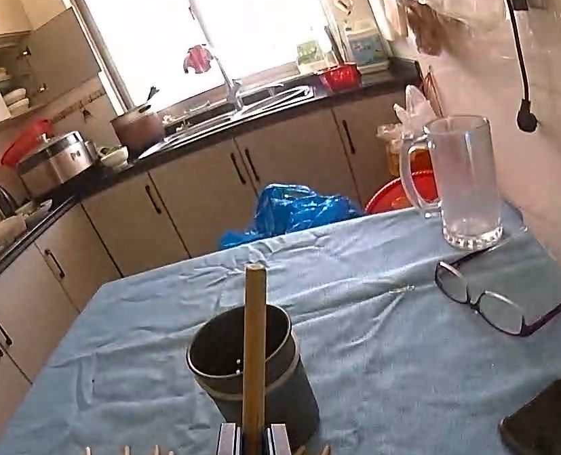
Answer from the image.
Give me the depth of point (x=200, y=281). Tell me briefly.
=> Somewhere near 0.615 m.
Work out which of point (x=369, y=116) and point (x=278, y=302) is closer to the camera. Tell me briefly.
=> Point (x=278, y=302) is closer to the camera.
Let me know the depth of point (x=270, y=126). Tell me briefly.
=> Its depth is about 1.486 m.
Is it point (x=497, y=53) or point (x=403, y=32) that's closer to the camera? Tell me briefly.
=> It's point (x=497, y=53).
